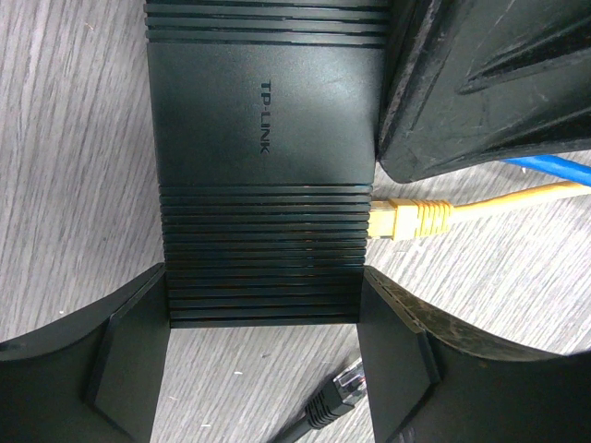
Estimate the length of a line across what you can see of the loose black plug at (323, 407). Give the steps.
Actual size ~ 1.4 cm
Edge pixels: (312, 397), (336, 419)
Size in pixels = sqrt((336 - 312)**2 + (419 - 397)**2) = 33 px
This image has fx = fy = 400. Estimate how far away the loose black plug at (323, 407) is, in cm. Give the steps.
Distance from the camera = focal length * actual size / size in pixels = 400 * 1.4 / 33 = 17.0 cm
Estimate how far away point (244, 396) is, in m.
0.18
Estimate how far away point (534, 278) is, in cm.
17.3
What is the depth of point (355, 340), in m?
0.18
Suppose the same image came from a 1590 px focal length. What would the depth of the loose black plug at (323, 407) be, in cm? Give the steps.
Distance from the camera = focal length * actual size / size in pixels = 1590 * 1.4 / 33 = 67.5 cm
